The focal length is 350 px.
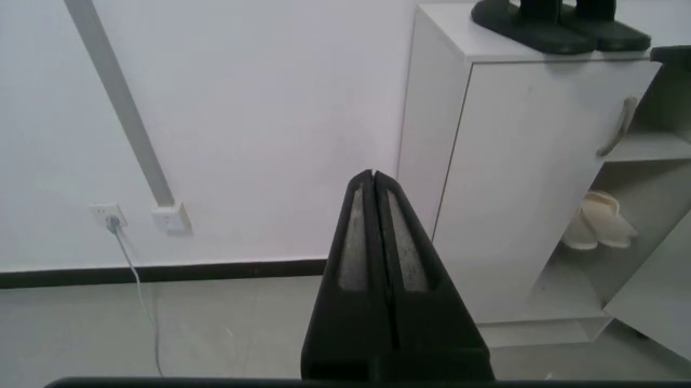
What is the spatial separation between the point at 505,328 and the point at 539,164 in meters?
0.55

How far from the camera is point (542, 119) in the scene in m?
0.42

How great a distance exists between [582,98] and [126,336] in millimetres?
1007

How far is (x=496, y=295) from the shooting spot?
676 millimetres

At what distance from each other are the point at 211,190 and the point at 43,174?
0.33 meters

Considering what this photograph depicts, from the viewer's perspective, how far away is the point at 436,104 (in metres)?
0.48

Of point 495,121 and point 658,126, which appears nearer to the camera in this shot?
point 495,121

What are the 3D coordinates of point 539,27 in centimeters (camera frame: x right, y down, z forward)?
(21.0, -18.2, 37.7)

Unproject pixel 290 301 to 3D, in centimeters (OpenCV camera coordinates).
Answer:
(-13.4, 26.8, 90.2)

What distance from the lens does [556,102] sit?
40.5 cm

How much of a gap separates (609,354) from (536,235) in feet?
1.73

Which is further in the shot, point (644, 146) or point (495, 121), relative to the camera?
point (644, 146)

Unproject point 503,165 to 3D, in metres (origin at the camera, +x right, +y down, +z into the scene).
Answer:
(0.208, -0.040, 0.457)

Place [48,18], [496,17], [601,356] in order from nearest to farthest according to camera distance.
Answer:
[496,17] → [48,18] → [601,356]

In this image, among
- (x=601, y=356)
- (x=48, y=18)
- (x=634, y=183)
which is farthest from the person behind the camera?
(x=601, y=356)

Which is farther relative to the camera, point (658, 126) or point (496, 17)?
point (658, 126)

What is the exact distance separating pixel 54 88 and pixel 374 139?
22.49 inches

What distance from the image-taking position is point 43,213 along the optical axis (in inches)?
30.45

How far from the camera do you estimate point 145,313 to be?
2.866 feet

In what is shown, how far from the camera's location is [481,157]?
44.4 cm

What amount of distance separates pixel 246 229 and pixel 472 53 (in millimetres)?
640

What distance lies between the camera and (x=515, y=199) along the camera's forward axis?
0.50m

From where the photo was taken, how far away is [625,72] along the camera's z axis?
390mm
